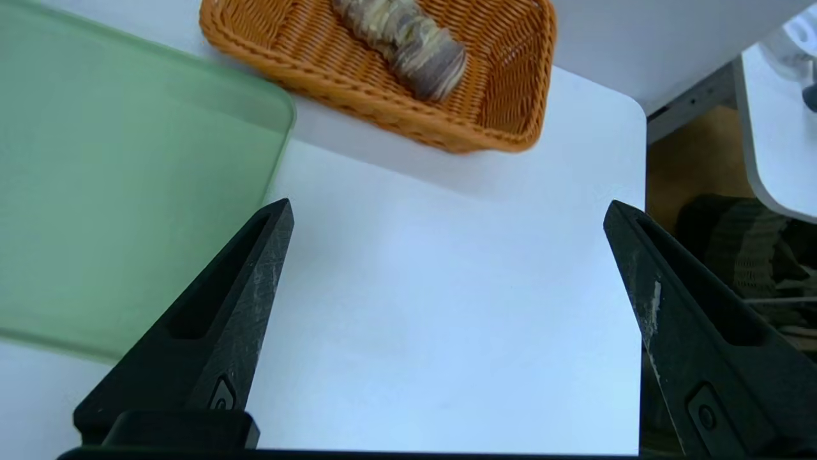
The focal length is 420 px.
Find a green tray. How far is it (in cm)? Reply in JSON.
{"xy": [145, 131], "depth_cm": 36.2}
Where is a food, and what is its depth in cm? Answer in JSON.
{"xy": [390, 23], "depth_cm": 39.9}
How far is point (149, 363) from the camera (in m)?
0.067
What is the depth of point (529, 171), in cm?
46.0
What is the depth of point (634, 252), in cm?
10.1
